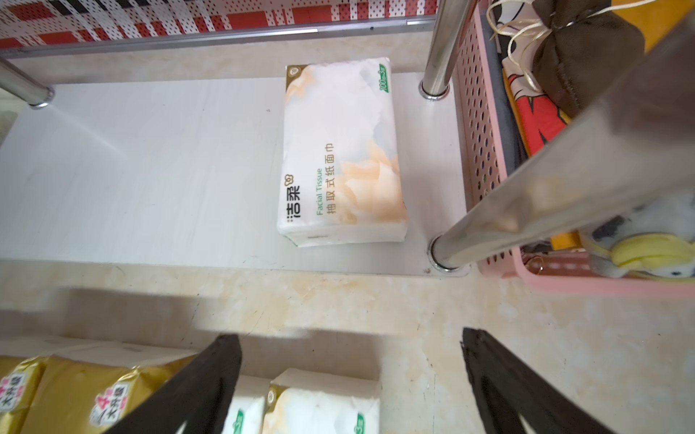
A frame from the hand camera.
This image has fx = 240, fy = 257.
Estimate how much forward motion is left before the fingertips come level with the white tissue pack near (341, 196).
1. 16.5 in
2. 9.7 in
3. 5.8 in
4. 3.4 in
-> 4
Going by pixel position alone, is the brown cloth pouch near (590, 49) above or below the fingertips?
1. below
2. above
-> 2
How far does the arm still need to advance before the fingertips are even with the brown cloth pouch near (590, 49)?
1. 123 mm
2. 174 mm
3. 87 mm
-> 2
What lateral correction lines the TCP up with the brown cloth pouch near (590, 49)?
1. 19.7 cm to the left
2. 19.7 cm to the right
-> 2
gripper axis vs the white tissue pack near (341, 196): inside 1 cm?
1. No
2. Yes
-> 1
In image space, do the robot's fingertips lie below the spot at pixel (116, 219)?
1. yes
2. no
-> 1
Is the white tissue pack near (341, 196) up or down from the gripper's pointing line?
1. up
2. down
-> 1
